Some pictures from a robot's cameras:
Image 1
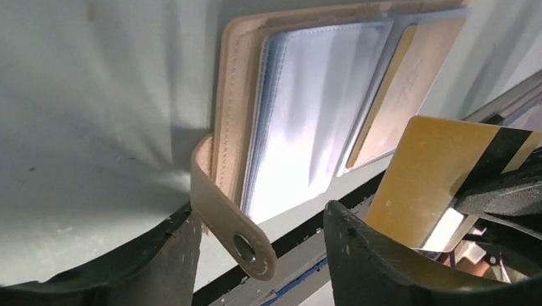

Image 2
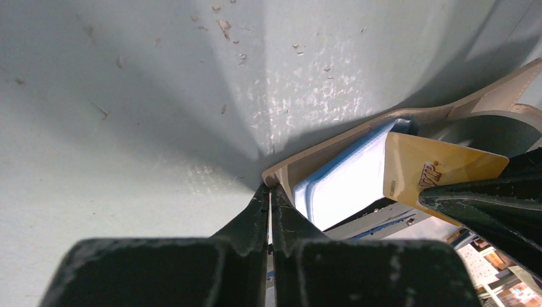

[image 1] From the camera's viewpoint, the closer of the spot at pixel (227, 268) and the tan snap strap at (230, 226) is the tan snap strap at (230, 226).
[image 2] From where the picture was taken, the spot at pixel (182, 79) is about 8.0 centimetres away.
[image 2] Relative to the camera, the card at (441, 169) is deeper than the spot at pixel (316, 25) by 7.0 centimetres.
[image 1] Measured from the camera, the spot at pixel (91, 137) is 9.8 centimetres away.
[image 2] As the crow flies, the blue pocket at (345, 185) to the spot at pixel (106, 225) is 12.4 centimetres.
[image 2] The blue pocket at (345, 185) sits 16.2 centimetres from the camera.
